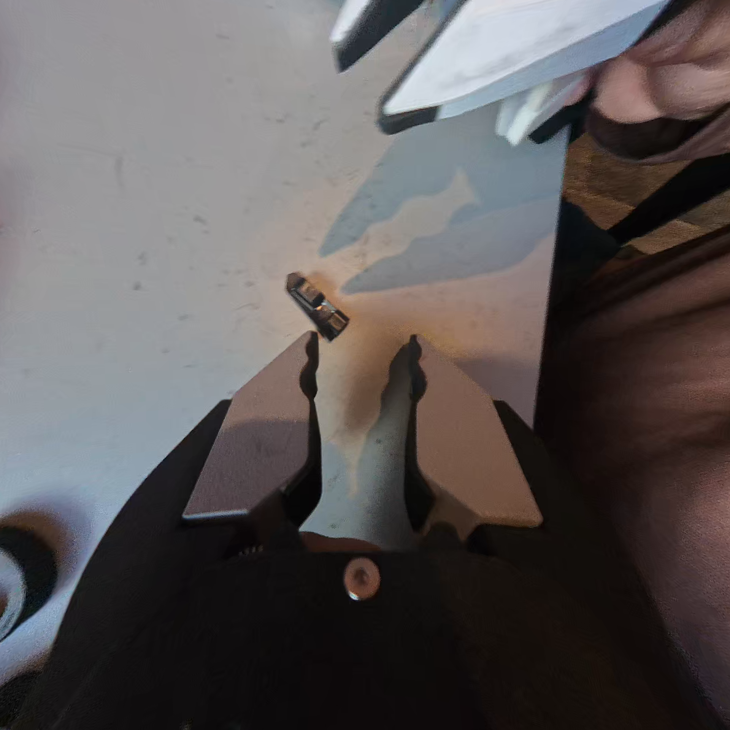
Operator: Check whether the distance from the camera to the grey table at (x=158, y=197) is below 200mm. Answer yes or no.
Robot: yes
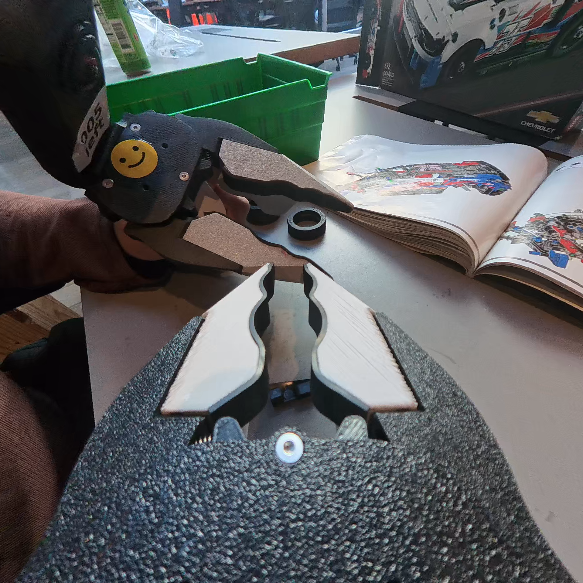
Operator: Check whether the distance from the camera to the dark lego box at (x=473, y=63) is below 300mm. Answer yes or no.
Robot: no
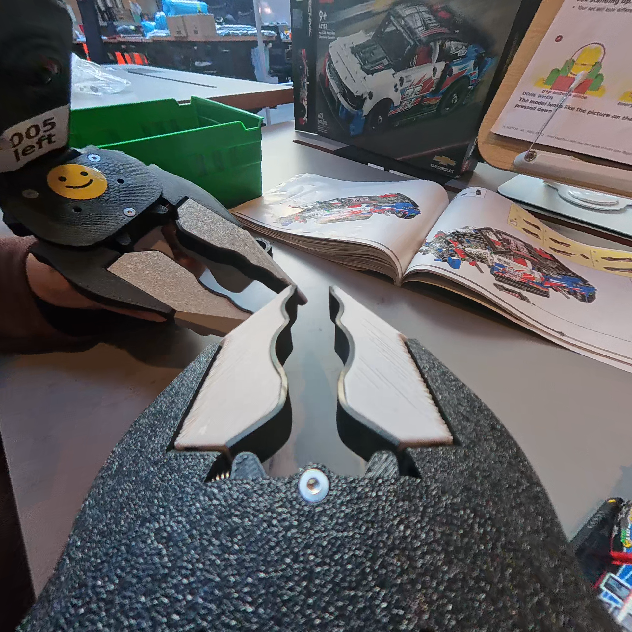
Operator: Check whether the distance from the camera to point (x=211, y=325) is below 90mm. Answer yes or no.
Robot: no
